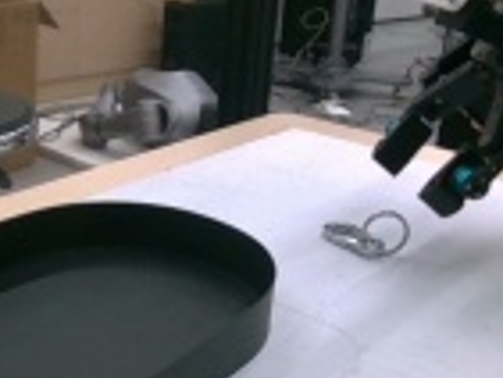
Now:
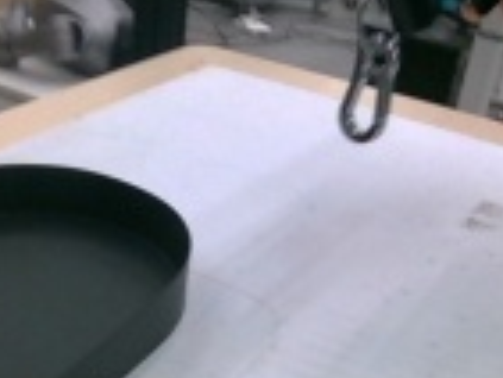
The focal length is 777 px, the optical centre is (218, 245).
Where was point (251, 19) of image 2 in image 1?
[331, 104]
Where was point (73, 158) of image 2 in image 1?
[161, 199]
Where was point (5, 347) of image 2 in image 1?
[98, 360]
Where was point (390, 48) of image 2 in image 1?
moved
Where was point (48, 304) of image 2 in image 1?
[138, 326]
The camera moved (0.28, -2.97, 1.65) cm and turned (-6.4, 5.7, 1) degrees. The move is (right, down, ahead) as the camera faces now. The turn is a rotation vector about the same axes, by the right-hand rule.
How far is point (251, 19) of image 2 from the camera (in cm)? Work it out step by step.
In image 1: (331, 104)
Lens distortion: small
Without the rotation = (331, 104) rotated by (6.4, -5.7, -1) degrees = (252, 13)
Shift in y = 13 - 19 = -6 px, too small to triangulate
Estimated depth ≈ 340.7 cm
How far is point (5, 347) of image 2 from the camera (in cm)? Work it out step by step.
In image 1: (98, 360)
Lens distortion: small
Without the rotation = (98, 360) rotated by (6.4, -5.7, -1) degrees = (20, 277)
Shift in y = 277 - 347 = -70 px
Pixels from centre = 277 - 245 = 32 px
Depth = (focal length * move down - pixels from centre * move ahead) / shift = (777 * (-2.97) - 32 * 1.65) / (-70) = (-2307.69 - 52.8) / (-70) = -2360.49 / (-70) = 33.7 cm
